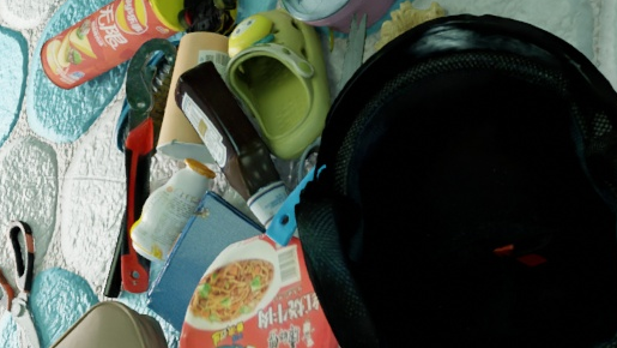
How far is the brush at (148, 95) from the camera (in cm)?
121.2
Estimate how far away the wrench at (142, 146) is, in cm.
117.1
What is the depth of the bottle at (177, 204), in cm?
112.7
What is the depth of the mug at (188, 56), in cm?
112.7
